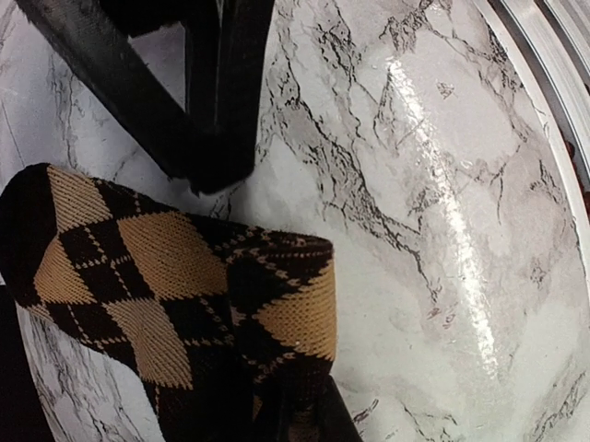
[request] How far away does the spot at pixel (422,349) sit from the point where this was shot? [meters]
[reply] Looks like 0.096 m.
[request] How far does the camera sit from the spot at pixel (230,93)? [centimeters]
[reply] Around 6.7 cm.
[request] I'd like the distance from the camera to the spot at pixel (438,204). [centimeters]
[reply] Close to 9.7 cm.
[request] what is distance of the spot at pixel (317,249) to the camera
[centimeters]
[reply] Somewhere near 8.1 cm.
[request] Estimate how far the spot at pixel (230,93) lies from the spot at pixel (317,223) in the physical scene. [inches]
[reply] Estimated: 2.1 in.
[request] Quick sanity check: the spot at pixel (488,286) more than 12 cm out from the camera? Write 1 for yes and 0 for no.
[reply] 0
